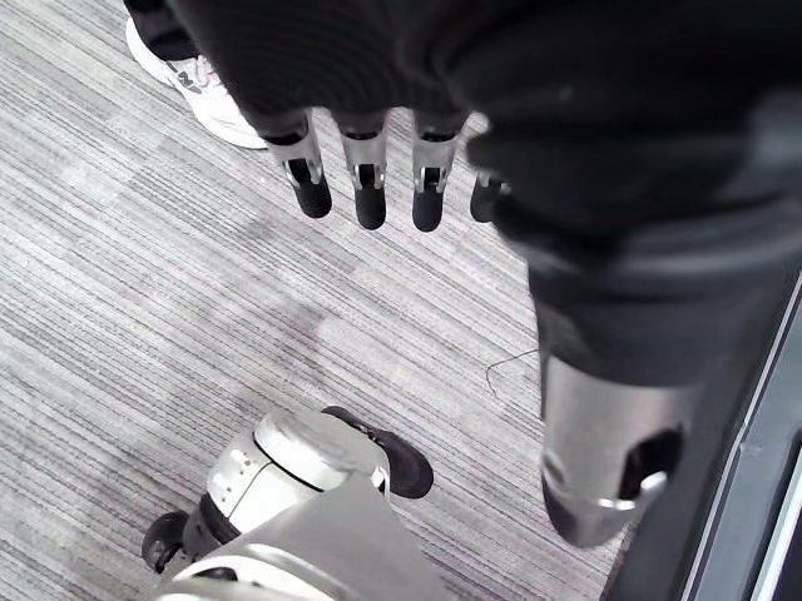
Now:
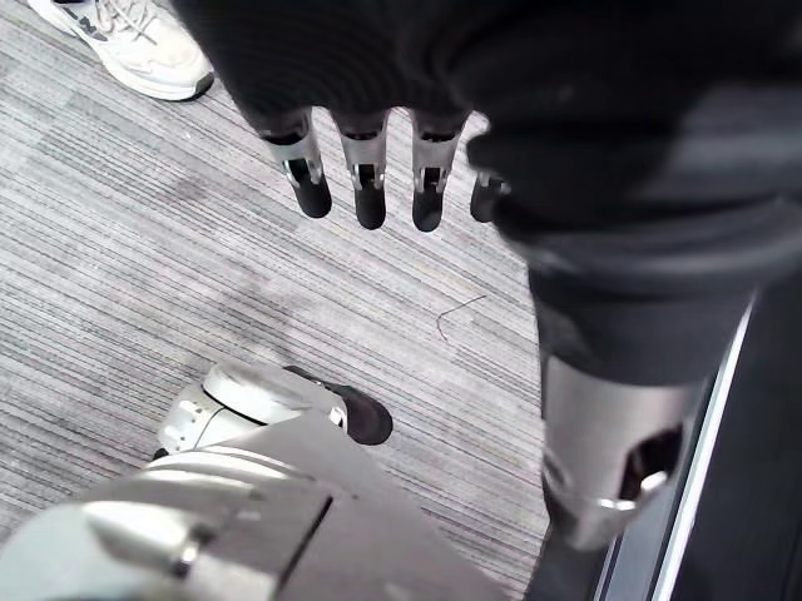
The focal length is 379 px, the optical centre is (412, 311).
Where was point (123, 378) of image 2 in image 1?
[178, 405]
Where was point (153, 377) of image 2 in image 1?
[206, 406]
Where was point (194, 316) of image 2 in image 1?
[250, 349]
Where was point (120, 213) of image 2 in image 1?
[195, 248]
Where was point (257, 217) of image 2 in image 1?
[318, 258]
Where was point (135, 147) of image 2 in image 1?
[215, 188]
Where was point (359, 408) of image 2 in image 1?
[400, 457]
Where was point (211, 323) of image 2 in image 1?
[265, 357]
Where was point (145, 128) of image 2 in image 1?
[226, 172]
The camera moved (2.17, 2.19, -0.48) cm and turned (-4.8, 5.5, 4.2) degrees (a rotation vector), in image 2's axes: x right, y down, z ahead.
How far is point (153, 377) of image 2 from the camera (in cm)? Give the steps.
Same point in image 1: (206, 406)
Lens distortion: small
Corrected for the turn = (206, 406) rotated by (4.8, -5.5, -4.2) degrees = (168, 394)
Shift in y = 394 - 377 = 17 px
Pixels from centre = 394 - 311 = 83 px
Depth = (focal length * move down - pixels from centre * move ahead) / shift = (379 * 2.19 - 83 * (-0.48)) / 17 = (830.01 - (-39.84)) / 17 = 869.85 / 17 = 51.2 cm
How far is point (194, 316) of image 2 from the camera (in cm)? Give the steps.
Same point in image 1: (250, 349)
Lens distortion: small
Corrected for the turn = (250, 349) rotated by (4.8, -5.5, -4.2) degrees = (208, 332)
Shift in y = 332 - 316 = 16 px
Pixels from centre = 332 - 311 = 21 px
Depth = (focal length * move down - pixels from centre * move ahead) / shift = (379 * 2.19 - 21 * (-0.48)) / 16 = (830.01 - (-10.08)) / 16 = 840.09 / 16 = 52.5 cm
